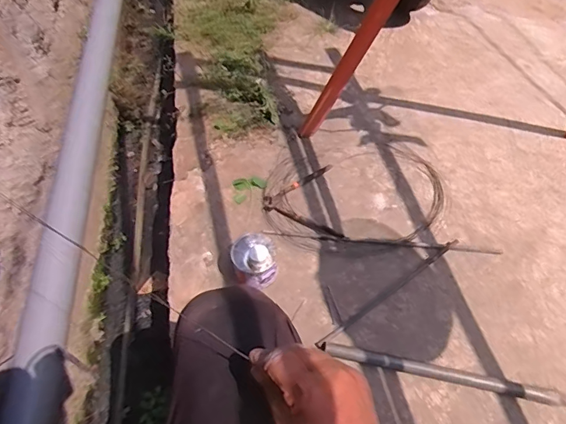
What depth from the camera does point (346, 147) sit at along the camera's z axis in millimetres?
1190

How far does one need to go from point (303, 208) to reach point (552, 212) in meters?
0.643

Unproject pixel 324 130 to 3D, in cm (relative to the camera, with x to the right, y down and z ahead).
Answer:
(12.2, -23.4, 123.5)

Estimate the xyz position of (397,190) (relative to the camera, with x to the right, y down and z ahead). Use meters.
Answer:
(0.302, -0.056, 1.119)

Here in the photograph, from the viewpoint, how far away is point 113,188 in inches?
51.62

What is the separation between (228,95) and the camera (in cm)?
129.6

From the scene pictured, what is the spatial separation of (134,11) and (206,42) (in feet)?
2.045

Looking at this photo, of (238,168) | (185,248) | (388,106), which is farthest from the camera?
(388,106)

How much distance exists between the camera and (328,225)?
1.053m

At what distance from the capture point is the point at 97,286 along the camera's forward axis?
111.4 cm

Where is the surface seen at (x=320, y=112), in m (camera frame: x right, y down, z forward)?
(0.100, -0.265, 1.141)

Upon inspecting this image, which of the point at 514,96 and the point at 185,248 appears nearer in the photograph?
the point at 185,248

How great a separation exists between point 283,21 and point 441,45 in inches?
21.62

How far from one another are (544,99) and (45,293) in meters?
1.476

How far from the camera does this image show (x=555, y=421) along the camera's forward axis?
2.659 feet

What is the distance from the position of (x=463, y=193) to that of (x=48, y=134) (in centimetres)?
106.6

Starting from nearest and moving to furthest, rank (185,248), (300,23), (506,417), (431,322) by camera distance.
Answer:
(506,417), (431,322), (185,248), (300,23)

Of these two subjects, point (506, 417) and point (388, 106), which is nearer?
point (506, 417)

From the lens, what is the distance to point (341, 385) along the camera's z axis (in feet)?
1.117

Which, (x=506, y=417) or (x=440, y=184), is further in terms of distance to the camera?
(x=440, y=184)

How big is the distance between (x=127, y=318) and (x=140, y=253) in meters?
0.198

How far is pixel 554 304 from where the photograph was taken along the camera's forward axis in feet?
3.044

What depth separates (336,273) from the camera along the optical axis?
995mm
